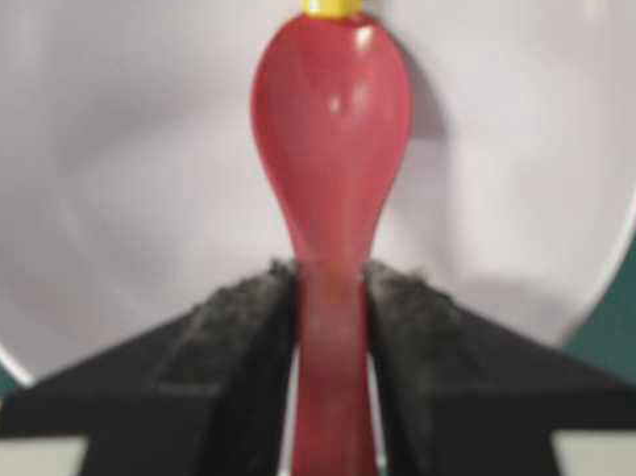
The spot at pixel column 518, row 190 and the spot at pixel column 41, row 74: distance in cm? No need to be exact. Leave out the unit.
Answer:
12
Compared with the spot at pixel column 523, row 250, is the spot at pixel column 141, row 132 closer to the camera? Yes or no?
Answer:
No
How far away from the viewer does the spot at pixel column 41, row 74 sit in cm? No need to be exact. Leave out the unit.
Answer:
22
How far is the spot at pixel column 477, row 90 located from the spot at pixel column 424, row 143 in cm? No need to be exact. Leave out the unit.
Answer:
2
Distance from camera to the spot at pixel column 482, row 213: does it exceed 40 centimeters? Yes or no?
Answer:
No
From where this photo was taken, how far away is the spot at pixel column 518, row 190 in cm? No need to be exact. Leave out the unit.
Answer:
21
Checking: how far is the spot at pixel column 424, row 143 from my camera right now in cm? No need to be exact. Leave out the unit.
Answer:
23
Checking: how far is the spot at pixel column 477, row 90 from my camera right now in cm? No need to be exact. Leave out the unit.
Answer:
22
